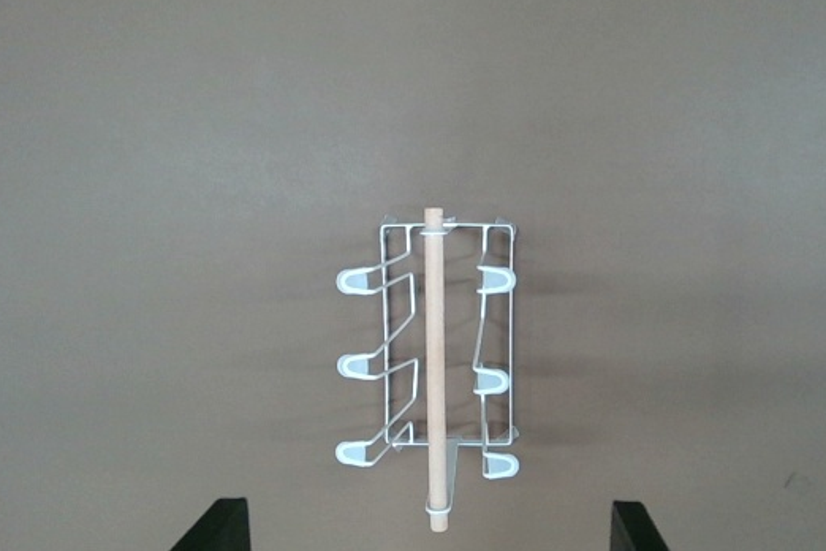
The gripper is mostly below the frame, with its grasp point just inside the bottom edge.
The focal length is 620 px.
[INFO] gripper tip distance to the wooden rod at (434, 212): 31cm
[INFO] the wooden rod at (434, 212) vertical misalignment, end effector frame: 10cm up
